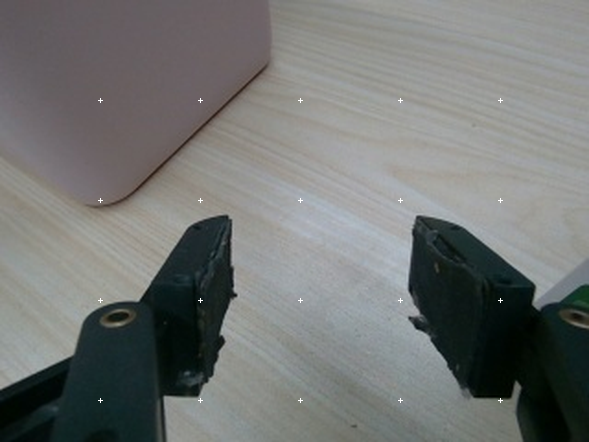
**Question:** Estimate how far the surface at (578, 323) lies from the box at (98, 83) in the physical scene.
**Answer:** 16.5 cm

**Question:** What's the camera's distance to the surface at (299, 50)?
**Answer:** 24.7 cm

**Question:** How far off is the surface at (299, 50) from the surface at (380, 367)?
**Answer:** 19.1 cm

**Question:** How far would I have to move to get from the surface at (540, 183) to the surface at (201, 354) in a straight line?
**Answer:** 17.3 cm

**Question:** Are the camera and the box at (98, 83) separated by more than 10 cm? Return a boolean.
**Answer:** true

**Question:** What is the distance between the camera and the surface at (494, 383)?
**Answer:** 7.5 cm

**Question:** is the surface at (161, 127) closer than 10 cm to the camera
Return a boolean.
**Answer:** false

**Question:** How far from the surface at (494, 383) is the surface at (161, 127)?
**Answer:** 17.0 cm

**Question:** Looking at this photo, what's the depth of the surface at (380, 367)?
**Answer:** 14.2 cm

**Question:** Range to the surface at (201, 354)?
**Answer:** 7.4 cm

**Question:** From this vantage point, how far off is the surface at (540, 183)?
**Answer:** 18.2 cm

